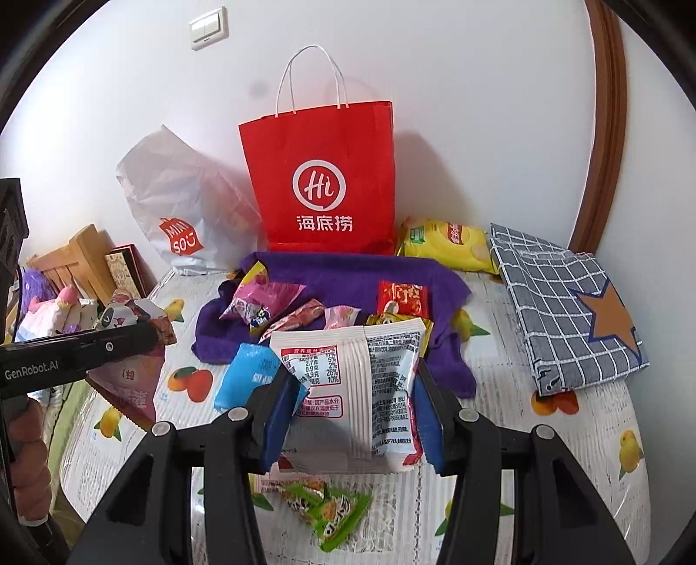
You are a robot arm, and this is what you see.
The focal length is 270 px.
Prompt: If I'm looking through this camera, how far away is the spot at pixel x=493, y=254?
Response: That's 396 mm.

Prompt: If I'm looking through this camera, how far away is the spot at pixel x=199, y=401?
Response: That's 289 mm.

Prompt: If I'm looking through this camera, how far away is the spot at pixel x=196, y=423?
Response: That's 265 mm.

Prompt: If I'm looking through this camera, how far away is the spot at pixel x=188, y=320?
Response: That's 399 mm.

